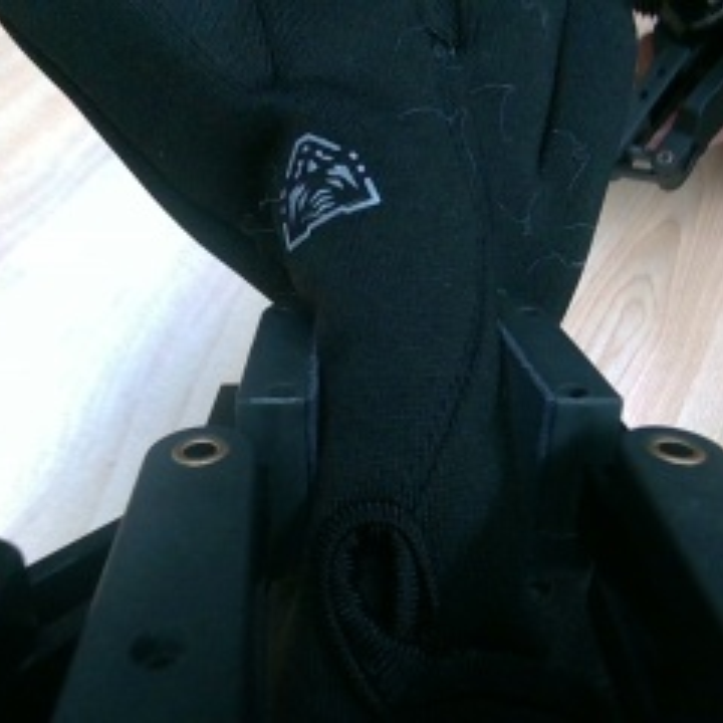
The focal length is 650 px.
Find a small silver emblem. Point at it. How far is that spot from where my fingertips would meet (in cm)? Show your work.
Where the fingertips would meet: pixel (415, 399), depth ≈ 11.2 cm
Small silver emblem: pixel (320, 188), depth ≈ 10.0 cm
Ahead = object depth − fingertip depth = 10.0 − 11.2 = -1.2 cm
Right of the fingertips ≈ -1.6 cm
Down from the fingertips ≈ -3.3 cm
Distance = √(ahead² + right² + down²) = √((-1.2)² + (-1.6)² + (-3.3)²) = 3.9 cm
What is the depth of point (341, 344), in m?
0.094
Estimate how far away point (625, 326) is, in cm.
28.0
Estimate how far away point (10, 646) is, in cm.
5.9
